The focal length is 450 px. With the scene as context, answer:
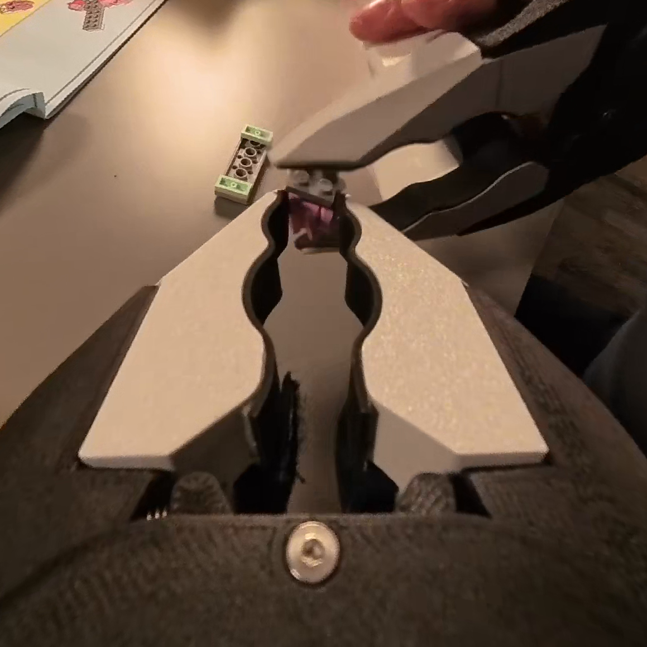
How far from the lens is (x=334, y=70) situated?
275 millimetres

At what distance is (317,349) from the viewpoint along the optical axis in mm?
188

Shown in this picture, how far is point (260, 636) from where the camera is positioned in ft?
0.16

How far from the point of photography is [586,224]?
1343 millimetres

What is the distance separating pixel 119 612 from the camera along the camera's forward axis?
2.01 inches

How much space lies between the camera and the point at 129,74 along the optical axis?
0.23 m

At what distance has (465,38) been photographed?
11.3cm

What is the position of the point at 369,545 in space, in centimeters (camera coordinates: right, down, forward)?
(0.5, 2.4, 5.6)

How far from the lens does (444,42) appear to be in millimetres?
115

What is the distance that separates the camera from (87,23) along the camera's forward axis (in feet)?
0.78

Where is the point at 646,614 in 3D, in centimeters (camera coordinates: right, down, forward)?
(3.5, 3.0, 5.5)
